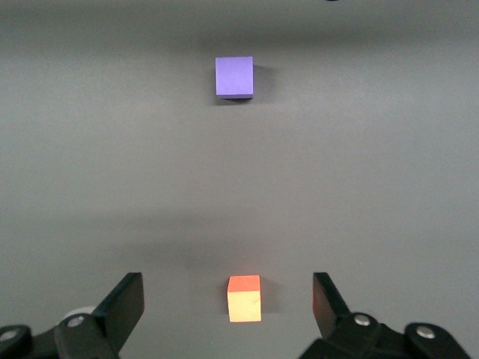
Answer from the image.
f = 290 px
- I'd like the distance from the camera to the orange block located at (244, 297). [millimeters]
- About 544 mm
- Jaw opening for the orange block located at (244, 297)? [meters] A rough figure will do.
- About 0.06 m
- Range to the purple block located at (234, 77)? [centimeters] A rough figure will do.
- About 48 cm
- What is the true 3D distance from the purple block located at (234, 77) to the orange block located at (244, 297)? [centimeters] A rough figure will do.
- About 40 cm
